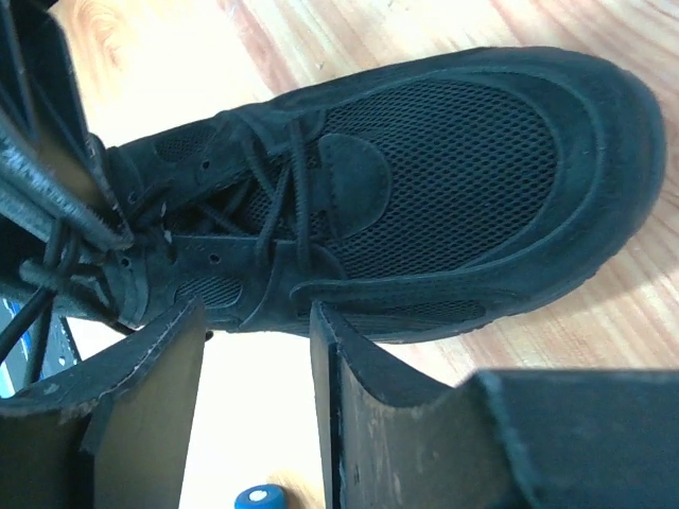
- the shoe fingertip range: 0.062 m
